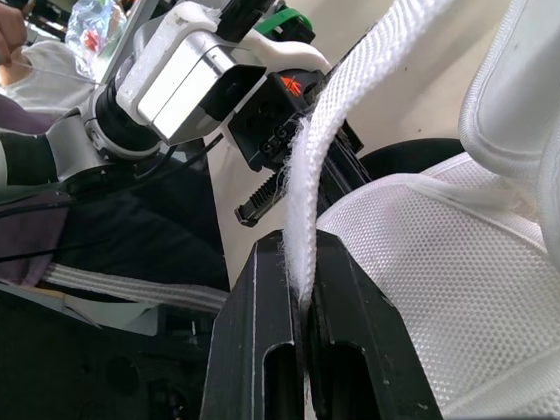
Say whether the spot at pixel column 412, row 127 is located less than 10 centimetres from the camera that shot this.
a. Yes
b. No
b.

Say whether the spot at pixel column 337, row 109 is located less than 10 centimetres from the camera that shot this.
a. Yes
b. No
a.

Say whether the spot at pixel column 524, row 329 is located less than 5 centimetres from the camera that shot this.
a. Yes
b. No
b.

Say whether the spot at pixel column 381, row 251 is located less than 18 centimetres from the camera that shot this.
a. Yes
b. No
a.

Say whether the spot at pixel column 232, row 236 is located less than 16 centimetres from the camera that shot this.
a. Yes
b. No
b.

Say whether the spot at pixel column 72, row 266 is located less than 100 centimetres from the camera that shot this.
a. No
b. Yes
b.

